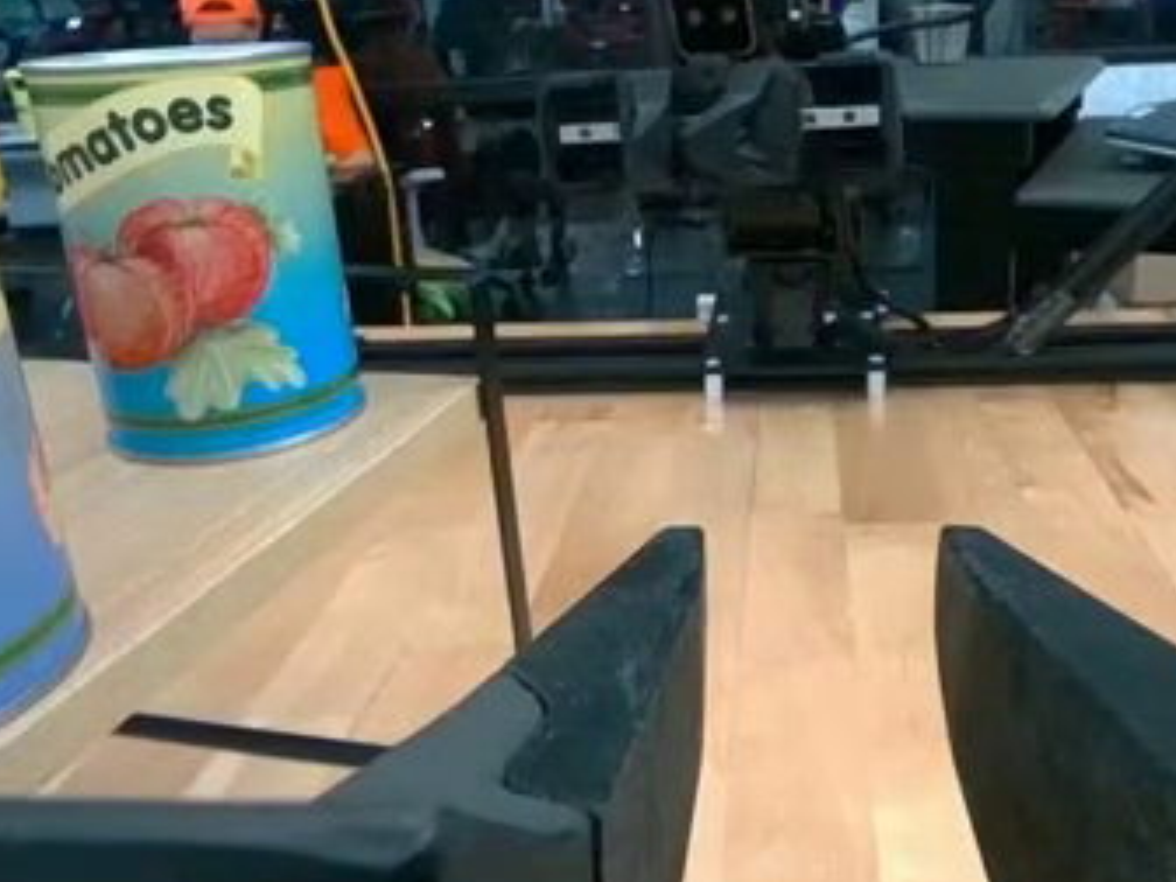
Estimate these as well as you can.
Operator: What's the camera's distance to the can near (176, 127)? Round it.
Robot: About 26 cm.
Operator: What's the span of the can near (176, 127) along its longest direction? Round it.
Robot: Looks like 10 cm.
